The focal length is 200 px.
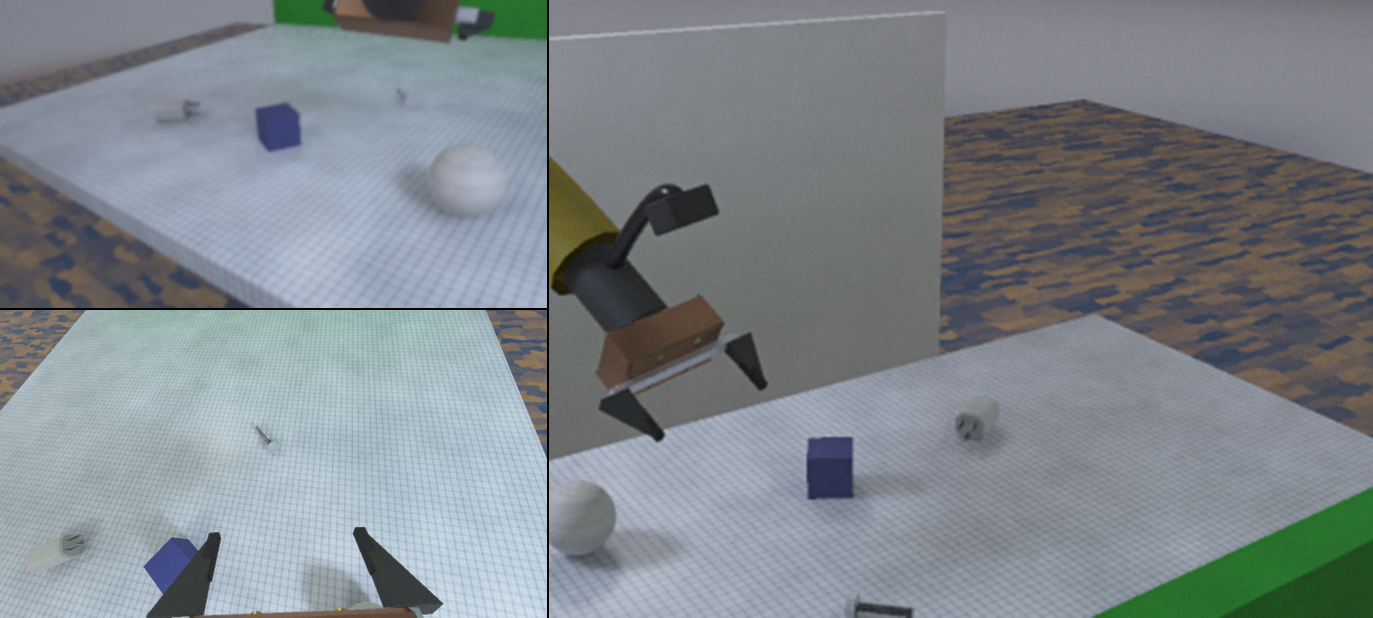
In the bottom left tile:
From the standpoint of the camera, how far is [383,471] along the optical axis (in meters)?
0.27

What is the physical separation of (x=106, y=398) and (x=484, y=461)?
0.62 metres

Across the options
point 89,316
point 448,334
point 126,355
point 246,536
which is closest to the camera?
point 246,536

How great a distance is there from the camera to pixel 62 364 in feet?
1.45

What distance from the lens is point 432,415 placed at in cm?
29.5

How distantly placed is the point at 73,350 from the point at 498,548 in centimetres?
82.9

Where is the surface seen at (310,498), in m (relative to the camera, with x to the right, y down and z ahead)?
(0.049, 0.046, 0.265)

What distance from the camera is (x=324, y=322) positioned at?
407 mm

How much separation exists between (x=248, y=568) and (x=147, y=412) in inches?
12.41

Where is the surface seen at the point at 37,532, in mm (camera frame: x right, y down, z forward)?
(-339, 98, 287)

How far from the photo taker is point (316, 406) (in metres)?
0.32

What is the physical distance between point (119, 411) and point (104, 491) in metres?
0.15

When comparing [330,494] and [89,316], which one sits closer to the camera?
[330,494]

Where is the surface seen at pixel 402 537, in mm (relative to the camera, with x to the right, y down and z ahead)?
(153, 87, 235)

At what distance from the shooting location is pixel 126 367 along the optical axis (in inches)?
16.31

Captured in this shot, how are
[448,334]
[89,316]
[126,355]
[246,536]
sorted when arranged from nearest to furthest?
1. [246,536]
2. [448,334]
3. [126,355]
4. [89,316]

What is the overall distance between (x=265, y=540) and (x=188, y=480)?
0.473 feet

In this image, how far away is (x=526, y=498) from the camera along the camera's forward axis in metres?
0.24

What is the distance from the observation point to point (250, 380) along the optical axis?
0.36 meters

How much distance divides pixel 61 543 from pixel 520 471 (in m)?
0.58

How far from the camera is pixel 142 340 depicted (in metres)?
0.45

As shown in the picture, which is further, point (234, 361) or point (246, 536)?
point (234, 361)
